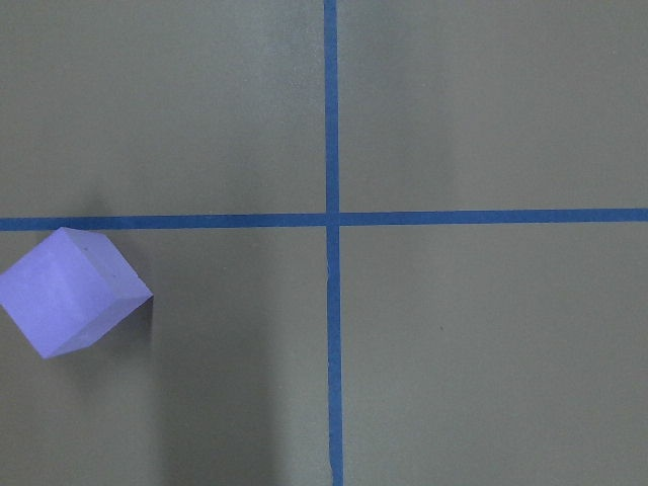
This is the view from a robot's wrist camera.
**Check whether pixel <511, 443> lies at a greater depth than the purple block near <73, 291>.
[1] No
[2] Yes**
[2] Yes

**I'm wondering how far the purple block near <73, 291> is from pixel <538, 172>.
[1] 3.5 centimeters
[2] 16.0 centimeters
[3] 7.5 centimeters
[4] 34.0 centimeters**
[4] 34.0 centimeters

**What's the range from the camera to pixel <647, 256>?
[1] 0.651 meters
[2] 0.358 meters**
[2] 0.358 meters

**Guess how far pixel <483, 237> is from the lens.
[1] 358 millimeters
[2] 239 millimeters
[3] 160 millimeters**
[1] 358 millimeters

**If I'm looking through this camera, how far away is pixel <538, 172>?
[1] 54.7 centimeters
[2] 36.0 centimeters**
[2] 36.0 centimeters

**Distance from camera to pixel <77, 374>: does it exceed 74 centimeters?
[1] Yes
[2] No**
[2] No

